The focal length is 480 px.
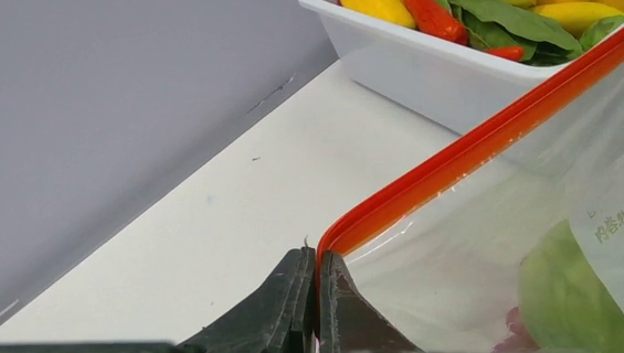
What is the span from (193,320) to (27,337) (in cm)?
23.7

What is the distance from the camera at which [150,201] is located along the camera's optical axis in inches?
27.31

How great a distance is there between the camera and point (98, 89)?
63.0cm

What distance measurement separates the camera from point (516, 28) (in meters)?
0.445

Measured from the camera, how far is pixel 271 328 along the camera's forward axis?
0.280 ft

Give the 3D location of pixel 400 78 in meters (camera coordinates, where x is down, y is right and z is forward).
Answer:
(-0.114, 0.104, 0.568)

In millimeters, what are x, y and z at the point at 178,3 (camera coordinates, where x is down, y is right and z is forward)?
(-226, -175, 651)

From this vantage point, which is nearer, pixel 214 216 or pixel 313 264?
pixel 313 264

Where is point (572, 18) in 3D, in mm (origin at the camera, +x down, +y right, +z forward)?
(-166, 273, 497)

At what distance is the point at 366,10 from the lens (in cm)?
55.8

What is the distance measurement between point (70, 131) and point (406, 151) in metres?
0.427

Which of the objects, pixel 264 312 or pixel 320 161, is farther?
pixel 320 161

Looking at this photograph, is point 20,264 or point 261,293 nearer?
point 261,293

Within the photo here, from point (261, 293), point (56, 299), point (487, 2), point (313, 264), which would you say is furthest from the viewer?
point (56, 299)

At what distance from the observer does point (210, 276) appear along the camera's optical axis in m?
0.544

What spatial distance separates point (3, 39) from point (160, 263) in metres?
0.304

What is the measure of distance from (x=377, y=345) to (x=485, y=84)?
39.2 centimetres

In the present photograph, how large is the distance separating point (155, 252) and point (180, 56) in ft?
0.888

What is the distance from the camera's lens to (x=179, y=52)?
0.676 m

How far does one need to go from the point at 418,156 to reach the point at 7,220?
52.2cm

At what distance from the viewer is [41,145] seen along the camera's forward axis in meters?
0.613

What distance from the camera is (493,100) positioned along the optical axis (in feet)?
1.432

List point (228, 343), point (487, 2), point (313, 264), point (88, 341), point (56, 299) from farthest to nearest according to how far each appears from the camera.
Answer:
point (56, 299), point (88, 341), point (487, 2), point (313, 264), point (228, 343)
